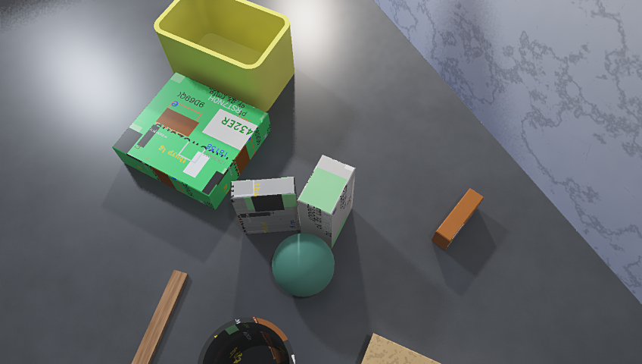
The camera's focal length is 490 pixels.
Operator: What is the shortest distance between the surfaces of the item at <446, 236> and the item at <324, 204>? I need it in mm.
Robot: 78mm
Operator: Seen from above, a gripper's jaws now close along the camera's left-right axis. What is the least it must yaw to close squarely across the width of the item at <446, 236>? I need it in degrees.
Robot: 42°
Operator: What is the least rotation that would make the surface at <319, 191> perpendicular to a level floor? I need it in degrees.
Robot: 90°
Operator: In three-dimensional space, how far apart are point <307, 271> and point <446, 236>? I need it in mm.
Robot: 126mm
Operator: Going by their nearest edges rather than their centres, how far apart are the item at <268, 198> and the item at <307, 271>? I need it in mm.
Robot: 16mm
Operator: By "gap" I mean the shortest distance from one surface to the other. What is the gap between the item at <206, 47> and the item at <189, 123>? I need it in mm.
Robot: 9mm
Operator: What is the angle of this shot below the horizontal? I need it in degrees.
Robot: 62°
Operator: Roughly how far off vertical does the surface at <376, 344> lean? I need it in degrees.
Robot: 90°
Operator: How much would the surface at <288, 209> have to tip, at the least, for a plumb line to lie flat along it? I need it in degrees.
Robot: 0°
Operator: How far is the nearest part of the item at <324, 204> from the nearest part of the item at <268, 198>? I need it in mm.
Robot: 4mm
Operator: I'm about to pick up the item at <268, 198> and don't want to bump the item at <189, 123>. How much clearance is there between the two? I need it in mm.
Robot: 29mm
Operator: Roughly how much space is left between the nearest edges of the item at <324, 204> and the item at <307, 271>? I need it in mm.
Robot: 4mm
